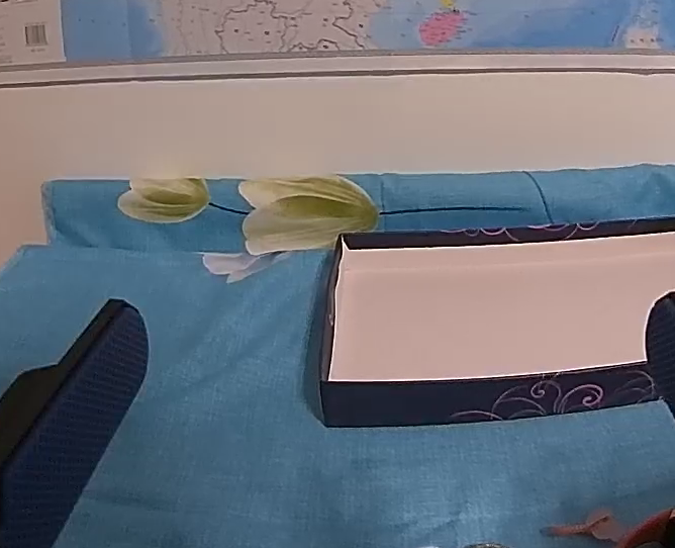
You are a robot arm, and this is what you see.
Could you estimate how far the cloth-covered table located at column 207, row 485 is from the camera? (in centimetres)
Maybe 29.3 centimetres.
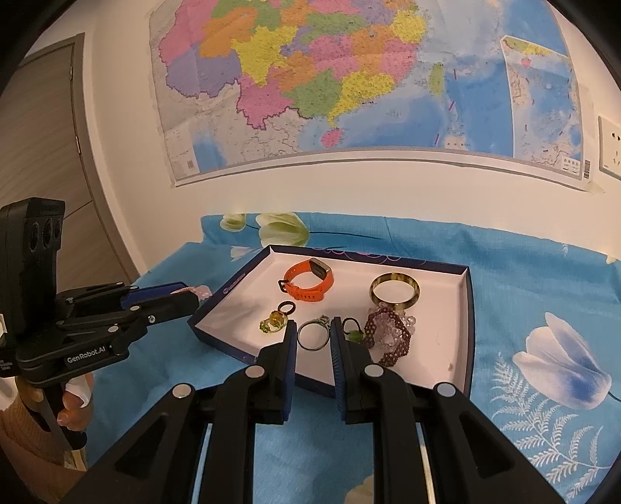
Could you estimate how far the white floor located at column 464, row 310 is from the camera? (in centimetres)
Maybe 22.0 centimetres.
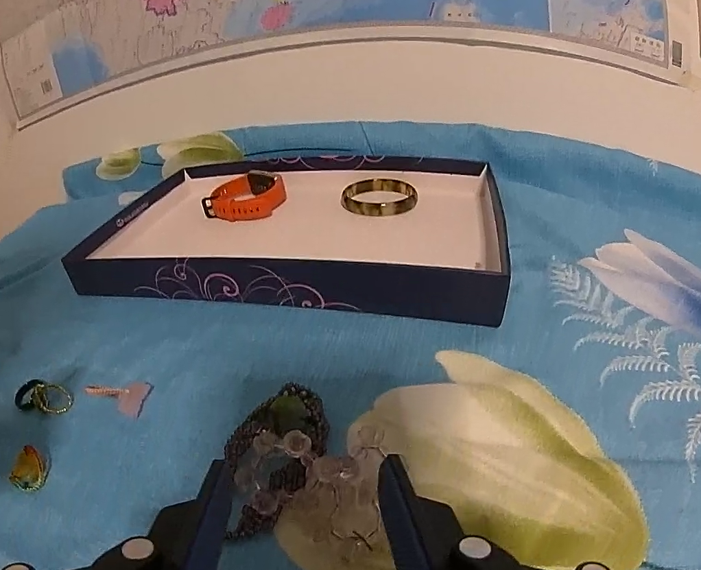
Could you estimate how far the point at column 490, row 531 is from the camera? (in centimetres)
Maybe 11.8 centimetres.
